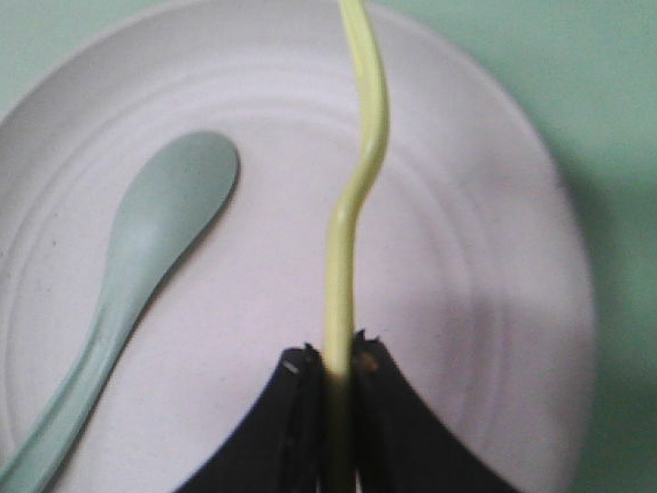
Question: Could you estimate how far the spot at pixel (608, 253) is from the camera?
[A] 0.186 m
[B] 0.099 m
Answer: A

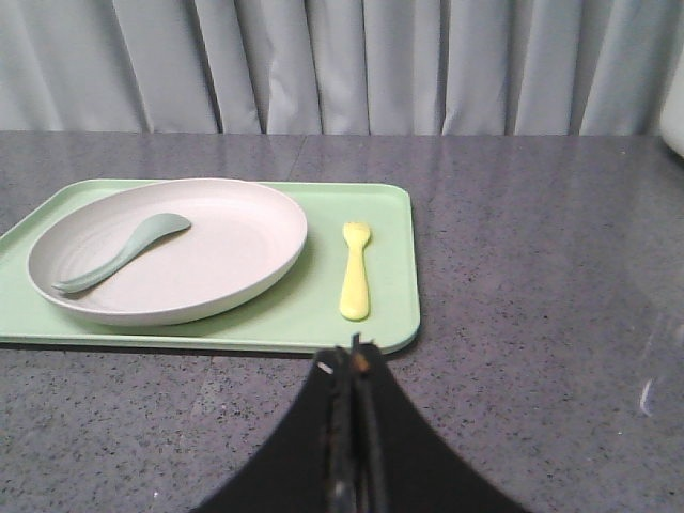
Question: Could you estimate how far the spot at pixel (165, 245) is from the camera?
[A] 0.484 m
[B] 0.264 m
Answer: A

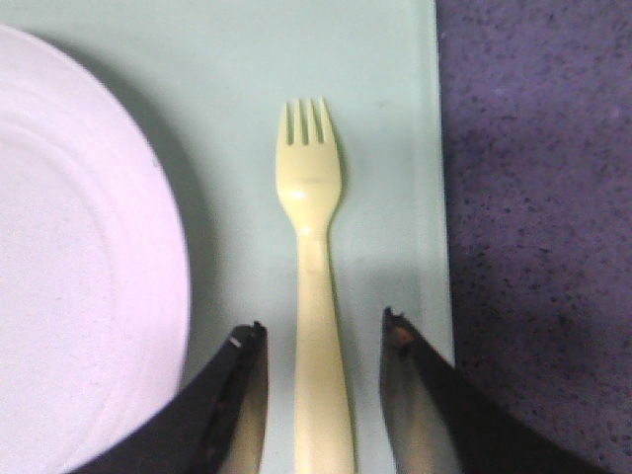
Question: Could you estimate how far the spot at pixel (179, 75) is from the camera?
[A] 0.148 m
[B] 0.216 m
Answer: B

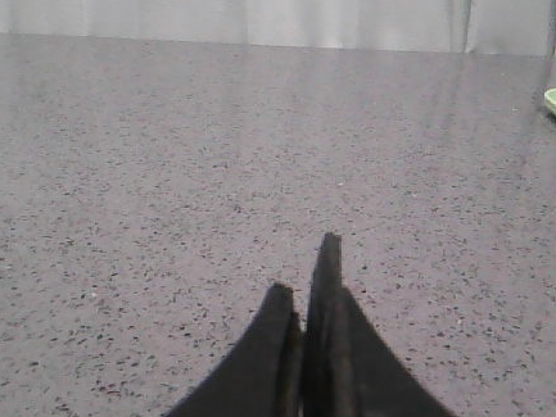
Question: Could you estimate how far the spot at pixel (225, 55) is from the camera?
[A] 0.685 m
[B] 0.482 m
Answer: A

